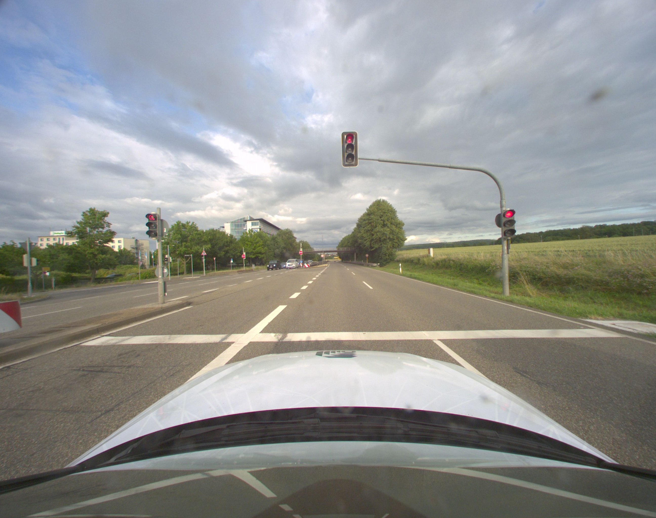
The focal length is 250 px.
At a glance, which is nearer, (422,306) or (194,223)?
(422,306)

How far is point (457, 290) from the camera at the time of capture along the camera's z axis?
11.3m

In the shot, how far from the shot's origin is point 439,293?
10524mm

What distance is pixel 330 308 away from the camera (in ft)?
25.1

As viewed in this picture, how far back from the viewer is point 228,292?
489 inches

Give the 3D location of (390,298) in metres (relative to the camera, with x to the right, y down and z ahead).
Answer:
(2.23, 1.55, 9.47)

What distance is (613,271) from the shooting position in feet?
30.8

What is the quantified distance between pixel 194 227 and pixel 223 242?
310 inches

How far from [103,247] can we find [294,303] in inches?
2087

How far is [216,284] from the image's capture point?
1828 cm

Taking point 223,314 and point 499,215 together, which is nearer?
point 223,314

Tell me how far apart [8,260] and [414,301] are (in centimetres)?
6748

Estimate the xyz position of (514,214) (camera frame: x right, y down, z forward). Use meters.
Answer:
(7.21, -1.68, 9.75)

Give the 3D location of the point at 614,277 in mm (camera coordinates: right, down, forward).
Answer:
(10426, 713, 9087)

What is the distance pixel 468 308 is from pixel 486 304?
1.05 m

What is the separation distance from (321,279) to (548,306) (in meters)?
14.0

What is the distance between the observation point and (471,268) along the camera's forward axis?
18700 millimetres

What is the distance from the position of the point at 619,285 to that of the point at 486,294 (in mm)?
4190

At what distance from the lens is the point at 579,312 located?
6.42 m

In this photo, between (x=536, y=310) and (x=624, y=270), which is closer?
(x=536, y=310)

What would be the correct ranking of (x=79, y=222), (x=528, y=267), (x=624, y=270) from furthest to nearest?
(x=79, y=222) → (x=528, y=267) → (x=624, y=270)

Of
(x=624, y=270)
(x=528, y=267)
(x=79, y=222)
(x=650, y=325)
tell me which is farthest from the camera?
(x=79, y=222)

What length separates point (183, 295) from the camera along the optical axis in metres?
12.1
